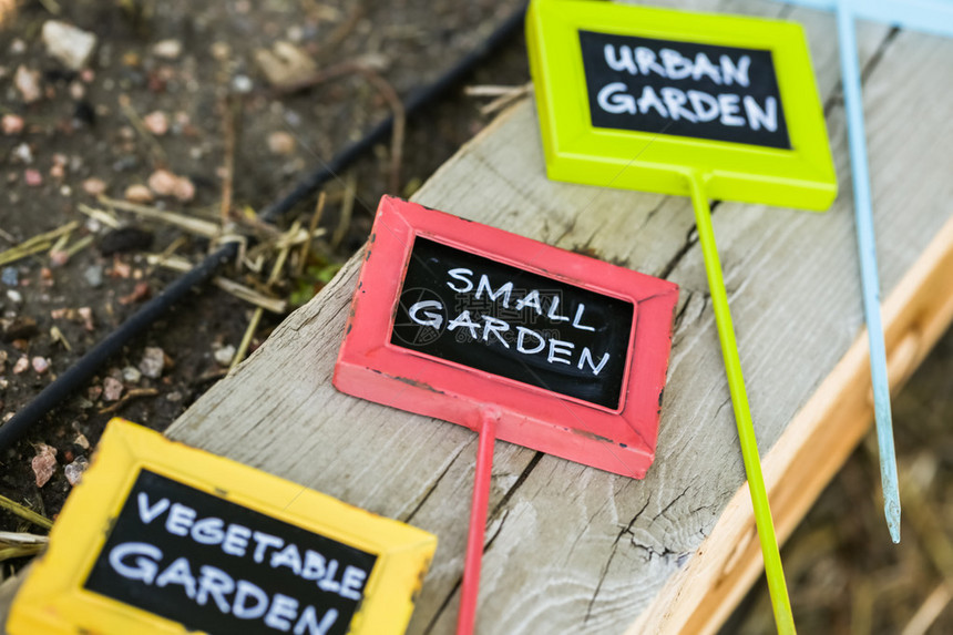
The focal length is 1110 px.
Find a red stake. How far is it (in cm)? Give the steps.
Position in the image: (477, 526)
Endpoints: (463, 633), (490, 413)
Size in pixels = √((490 − 463)² + (633 − 413)²) = 222 px
Real size ≈ 6.6 cm
Depth = focal length × real size / size in pixels = 1110 × 6.6 / 222 = 33.0 cm
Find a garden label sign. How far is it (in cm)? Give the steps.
Position in the image: (506, 346)
Endpoints: (360, 276), (656, 419)
Size in pixels = √((656 − 360)² + (419 − 276)²) = 329 px
Real size ≈ 10.3 cm
Depth = focal length × real size / size in pixels = 1110 × 10.3 / 329 = 34.8 cm
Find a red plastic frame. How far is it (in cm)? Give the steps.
Position in the image: (490, 389)
Endpoints: (357, 293), (659, 402)
Size in pixels = √((659 − 357)² + (402 − 293)²) = 321 px
Real size ≈ 10.0 cm
Depth = focal length × real size / size in pixels = 1110 × 10.0 / 321 = 34.6 cm
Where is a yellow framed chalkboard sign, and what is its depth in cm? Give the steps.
Position in the image: (213, 552)
Endpoints: (50, 542), (426, 565)
Size in pixels = √((426 − 50)² + (565 − 542)²) = 377 px
Real size ≈ 10.6 cm
Depth = focal length × real size / size in pixels = 1110 × 10.6 / 377 = 31.2 cm
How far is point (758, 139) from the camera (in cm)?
39.5
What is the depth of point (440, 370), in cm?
33.8
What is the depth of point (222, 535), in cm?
31.4
